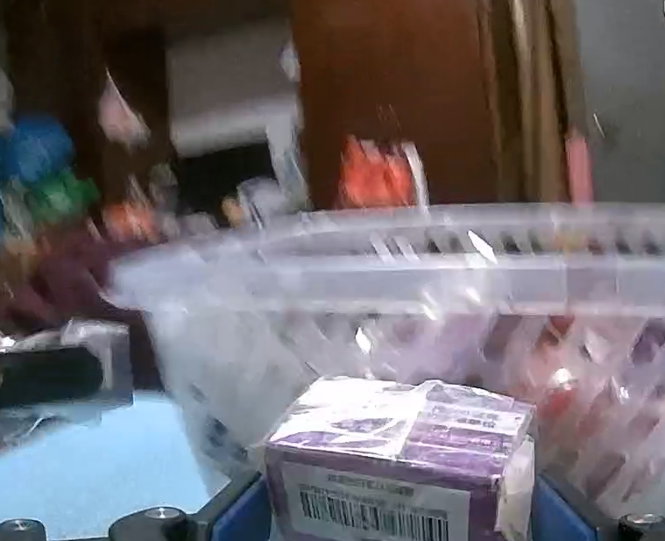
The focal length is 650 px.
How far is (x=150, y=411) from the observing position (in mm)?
477

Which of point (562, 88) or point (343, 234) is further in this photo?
point (562, 88)

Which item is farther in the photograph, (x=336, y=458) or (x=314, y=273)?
(x=314, y=273)

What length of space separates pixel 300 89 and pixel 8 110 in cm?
202.2

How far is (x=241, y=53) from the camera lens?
126.57 inches

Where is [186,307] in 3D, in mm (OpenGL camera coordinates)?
(-61, -14, -266)

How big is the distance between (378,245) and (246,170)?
9.055 ft

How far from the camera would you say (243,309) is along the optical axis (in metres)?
0.24

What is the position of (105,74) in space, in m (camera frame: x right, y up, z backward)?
(-1.182, 1.022, -3.133)

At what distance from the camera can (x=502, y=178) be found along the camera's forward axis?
2.37 meters

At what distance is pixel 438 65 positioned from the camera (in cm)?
234.9

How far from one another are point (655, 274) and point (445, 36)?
234.1 centimetres

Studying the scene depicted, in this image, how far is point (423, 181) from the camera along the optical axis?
7.979 ft

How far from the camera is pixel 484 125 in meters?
2.31

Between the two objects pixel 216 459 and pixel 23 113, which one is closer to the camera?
pixel 216 459

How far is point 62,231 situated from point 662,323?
123.83 inches

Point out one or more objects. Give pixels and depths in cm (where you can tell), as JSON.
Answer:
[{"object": "clear tub", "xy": [463, 307]}, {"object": "brown wardrobe", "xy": [376, 9], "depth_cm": 241.9}, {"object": "barcode label", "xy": [402, 478]}]

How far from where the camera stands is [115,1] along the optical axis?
3.00 metres
